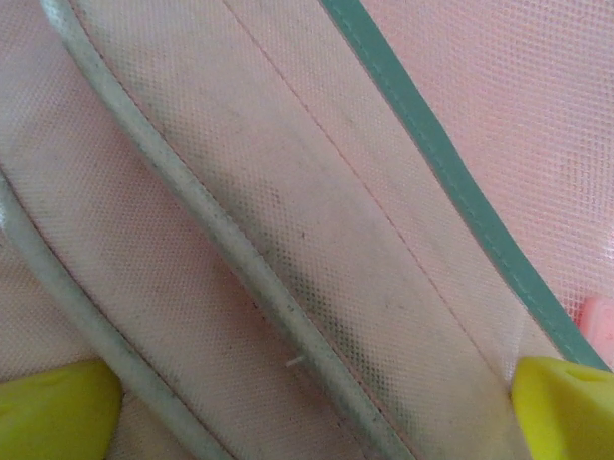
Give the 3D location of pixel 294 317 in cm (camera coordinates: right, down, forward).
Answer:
(-0.3, 1.9, 8.5)

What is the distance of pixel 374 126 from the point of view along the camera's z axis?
0.099 m

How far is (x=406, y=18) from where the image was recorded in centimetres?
10.6

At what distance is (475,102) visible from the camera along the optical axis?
0.110 meters

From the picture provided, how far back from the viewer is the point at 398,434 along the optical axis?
0.086 m

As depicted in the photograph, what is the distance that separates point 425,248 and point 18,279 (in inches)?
3.71

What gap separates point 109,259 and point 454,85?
99 mm

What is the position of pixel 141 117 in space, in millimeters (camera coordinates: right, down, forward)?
(-36, -24, 85)

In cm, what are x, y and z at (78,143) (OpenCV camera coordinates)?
(-5.3, -2.0, 9.1)

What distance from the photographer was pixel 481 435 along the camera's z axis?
0.090 m

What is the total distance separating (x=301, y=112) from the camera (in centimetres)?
9.3

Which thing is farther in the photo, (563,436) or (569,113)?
(569,113)

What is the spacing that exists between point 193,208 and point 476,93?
0.083 m

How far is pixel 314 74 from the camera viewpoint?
9.5 centimetres

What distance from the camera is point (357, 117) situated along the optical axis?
9.7cm

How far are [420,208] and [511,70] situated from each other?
4.9 cm

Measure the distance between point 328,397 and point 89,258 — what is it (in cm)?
6.1

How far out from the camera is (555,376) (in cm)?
7.8

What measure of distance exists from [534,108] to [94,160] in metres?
0.115

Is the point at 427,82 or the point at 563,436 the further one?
the point at 427,82
